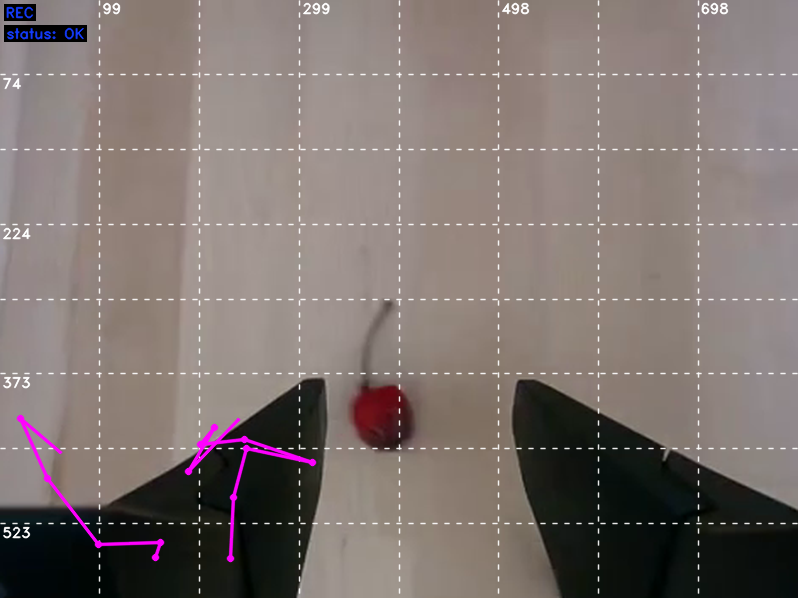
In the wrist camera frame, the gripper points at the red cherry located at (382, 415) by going down.
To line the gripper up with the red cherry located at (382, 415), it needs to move 8 millimetres to the left.
